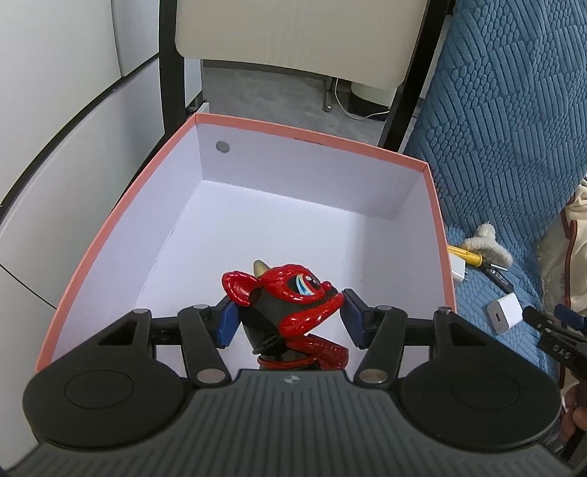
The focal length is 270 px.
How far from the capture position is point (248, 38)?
0.909 feet

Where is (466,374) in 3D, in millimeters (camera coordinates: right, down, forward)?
(44, 36, 54)

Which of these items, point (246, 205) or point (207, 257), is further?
point (246, 205)

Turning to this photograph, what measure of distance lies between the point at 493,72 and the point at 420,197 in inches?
7.53

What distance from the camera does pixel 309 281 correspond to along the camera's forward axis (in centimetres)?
14.3

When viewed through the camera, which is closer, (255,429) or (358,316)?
(255,429)

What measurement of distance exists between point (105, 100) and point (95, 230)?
0.23 metres

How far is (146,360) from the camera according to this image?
0.06 metres

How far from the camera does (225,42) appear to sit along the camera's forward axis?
282 millimetres

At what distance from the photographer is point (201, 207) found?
1.230ft

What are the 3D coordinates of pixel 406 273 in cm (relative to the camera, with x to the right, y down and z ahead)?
(13.4, 5.0, 31.3)

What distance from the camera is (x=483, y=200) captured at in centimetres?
35.8

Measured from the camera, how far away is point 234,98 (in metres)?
1.34

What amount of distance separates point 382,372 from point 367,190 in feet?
1.07

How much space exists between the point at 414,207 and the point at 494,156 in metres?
0.15

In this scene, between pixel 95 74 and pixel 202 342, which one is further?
pixel 95 74

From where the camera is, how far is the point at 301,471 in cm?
3.4
